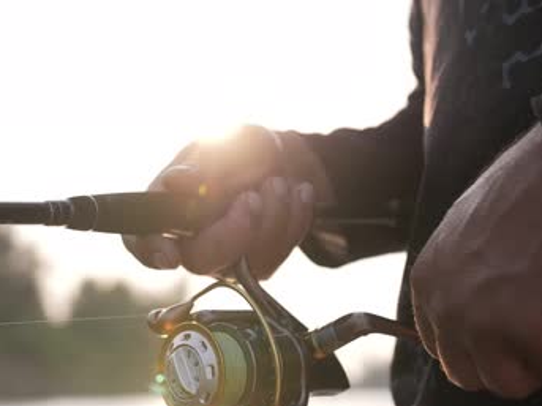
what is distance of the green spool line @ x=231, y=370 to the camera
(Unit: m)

0.722 meters.

